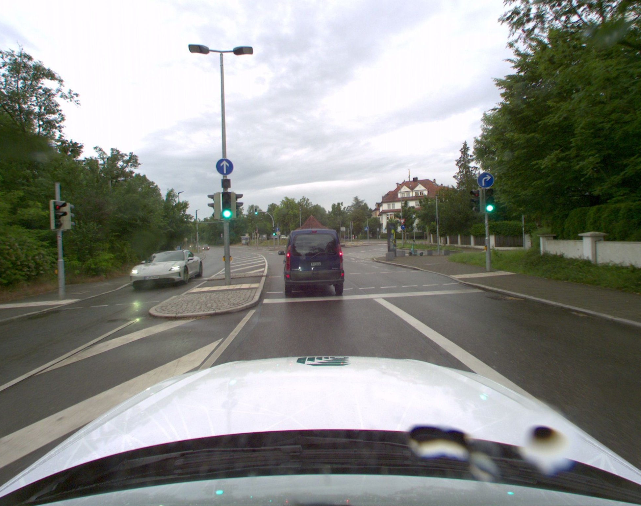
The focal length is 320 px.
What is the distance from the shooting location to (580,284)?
8.51 metres

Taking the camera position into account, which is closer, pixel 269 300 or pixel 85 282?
pixel 269 300

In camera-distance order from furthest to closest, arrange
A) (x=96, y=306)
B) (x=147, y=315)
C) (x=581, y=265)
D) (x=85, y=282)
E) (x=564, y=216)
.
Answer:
(x=85, y=282) → (x=564, y=216) → (x=581, y=265) → (x=96, y=306) → (x=147, y=315)

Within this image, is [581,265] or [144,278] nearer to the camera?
[581,265]

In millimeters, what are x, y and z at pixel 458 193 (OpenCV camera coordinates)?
(16070, -6822, 36911)

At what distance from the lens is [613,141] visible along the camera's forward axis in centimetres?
1004

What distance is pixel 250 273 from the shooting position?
1416 cm

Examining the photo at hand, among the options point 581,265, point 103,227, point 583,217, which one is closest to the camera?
point 581,265

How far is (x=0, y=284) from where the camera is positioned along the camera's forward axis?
11.6 meters

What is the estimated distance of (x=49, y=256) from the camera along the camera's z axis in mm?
13440

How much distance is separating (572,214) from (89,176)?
80.0 feet

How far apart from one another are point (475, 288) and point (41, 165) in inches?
1162

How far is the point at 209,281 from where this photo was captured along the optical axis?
12620 mm

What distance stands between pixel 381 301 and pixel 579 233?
286 inches

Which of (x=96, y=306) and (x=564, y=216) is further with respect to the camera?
(x=564, y=216)

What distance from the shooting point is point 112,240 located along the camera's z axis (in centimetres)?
1954

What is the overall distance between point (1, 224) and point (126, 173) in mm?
49990

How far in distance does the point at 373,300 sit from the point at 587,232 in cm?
718

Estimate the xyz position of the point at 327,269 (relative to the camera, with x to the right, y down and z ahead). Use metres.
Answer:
(0.18, 0.40, 8.19)

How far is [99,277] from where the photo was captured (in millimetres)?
16353

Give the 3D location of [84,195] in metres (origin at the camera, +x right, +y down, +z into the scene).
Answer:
(-13.12, -3.15, 17.48)

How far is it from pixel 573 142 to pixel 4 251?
64.6 feet

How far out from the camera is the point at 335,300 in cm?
793
